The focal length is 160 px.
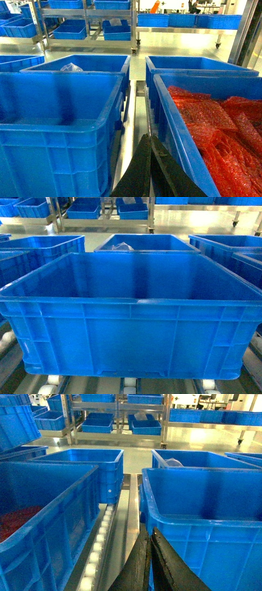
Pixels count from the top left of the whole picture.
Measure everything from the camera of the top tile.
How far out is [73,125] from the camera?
53.7 centimetres

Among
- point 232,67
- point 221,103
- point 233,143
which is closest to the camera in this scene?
point 233,143

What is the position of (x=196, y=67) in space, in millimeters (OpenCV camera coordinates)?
(375, -207, 993)

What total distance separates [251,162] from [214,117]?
136 mm

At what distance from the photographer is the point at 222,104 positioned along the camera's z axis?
0.47 metres

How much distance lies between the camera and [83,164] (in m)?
0.24

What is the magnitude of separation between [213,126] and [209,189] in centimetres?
24.7

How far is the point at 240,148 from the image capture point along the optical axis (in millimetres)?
320

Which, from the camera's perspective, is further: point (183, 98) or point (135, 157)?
point (183, 98)

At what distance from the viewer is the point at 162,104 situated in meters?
0.33

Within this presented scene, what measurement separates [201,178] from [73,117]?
0.49m

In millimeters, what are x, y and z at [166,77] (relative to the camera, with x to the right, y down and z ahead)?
(102, -78, 526)

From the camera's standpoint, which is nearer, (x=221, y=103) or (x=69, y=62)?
(x=221, y=103)

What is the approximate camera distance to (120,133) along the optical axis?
1.602 ft

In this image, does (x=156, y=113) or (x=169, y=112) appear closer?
(x=169, y=112)

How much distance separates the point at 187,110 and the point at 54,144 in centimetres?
32.6

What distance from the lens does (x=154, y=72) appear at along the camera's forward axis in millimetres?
538

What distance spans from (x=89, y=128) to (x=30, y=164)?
0.11 m

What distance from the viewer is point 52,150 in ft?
0.75

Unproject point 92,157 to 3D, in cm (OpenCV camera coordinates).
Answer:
(-6.1, 8.2, 24.2)

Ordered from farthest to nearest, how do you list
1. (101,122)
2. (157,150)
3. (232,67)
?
1. (232,67)
2. (101,122)
3. (157,150)

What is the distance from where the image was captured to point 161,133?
43.5cm

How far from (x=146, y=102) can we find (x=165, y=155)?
2.205 ft
